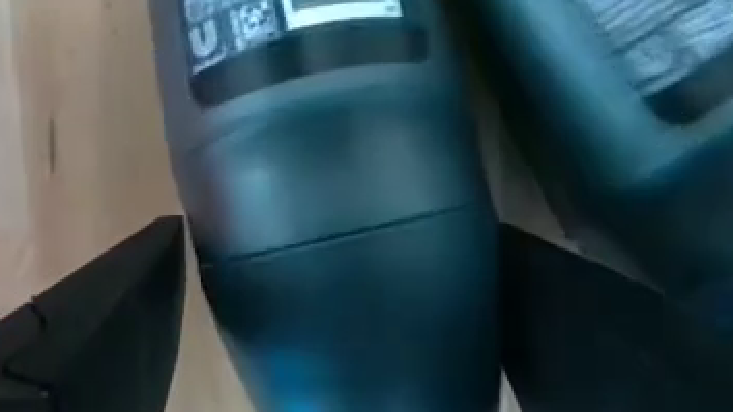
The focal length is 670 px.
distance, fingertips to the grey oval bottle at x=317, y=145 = 3 cm
